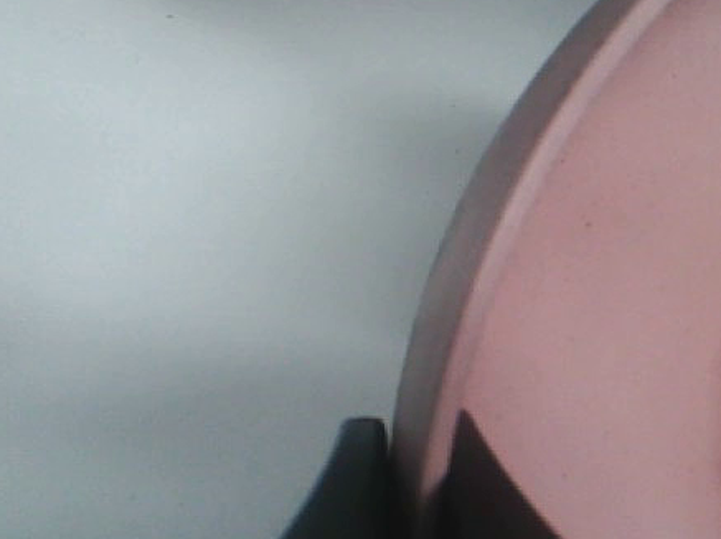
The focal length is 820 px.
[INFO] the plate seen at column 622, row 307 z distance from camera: 13 centimetres
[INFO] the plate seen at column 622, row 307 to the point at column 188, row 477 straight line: 19 centimetres
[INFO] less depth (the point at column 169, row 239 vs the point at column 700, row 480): The point at column 700, row 480
